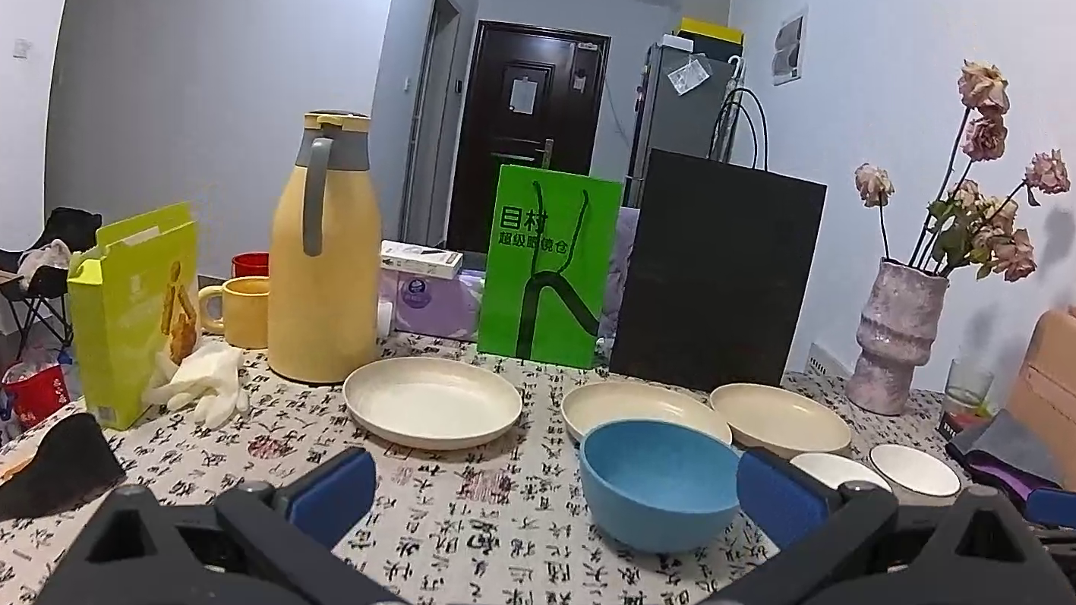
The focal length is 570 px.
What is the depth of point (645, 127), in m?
3.364
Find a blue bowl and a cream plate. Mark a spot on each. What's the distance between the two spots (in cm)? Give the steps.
Blue bowl: pixel (659, 483), depth ≈ 53.0 cm
Cream plate: pixel (436, 404), depth ≈ 66.9 cm
Gap in the image plane ≈ 25.2 cm
Depth gap = 66.9 − 53.0 = 13.9 cm
Distance = √(gap in the image plane² + depth gap²) = √(25.2² + 13.9²) = 28.8 cm
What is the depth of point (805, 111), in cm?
221.9
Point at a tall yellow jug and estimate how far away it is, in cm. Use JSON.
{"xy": [326, 233], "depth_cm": 60.8}
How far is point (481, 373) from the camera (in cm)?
71.8
